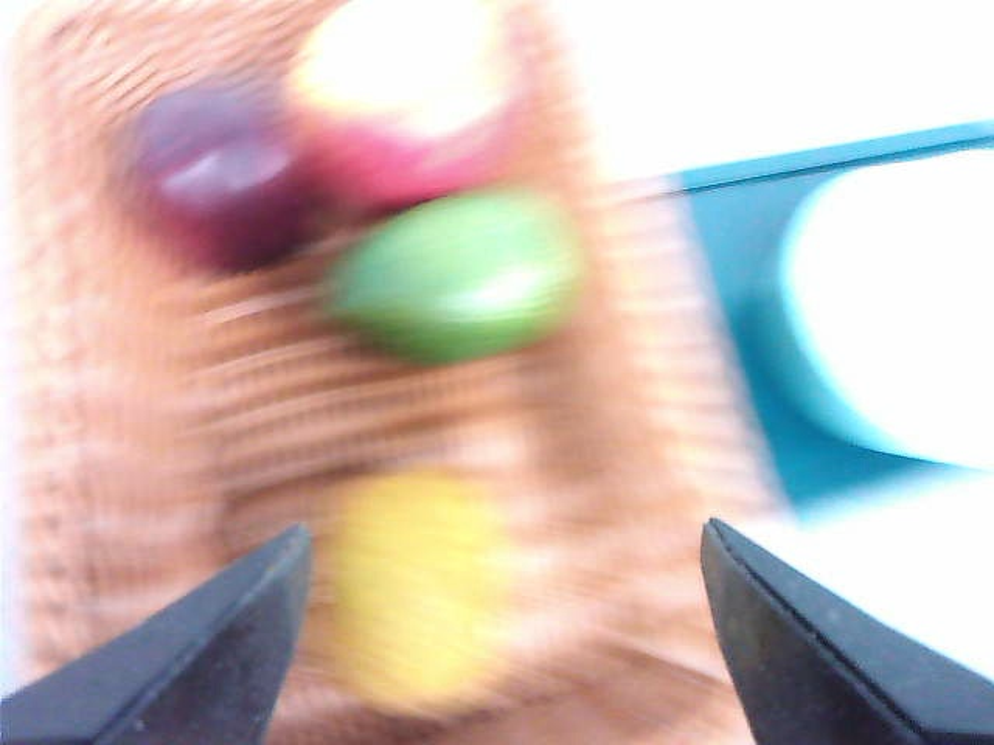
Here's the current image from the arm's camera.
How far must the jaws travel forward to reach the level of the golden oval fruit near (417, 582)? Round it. That'd be 7 centimeters.
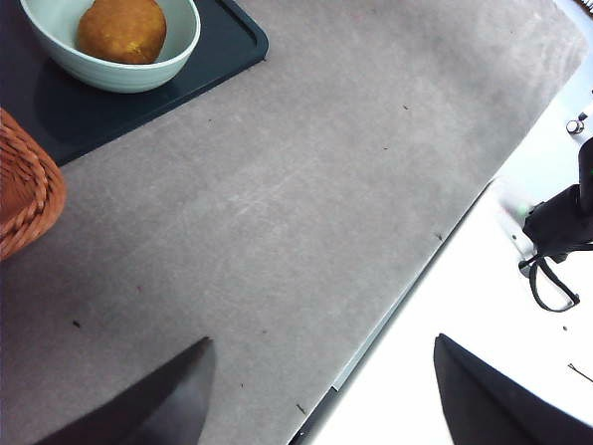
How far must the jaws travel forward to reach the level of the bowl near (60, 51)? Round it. That'd be 22 centimeters.
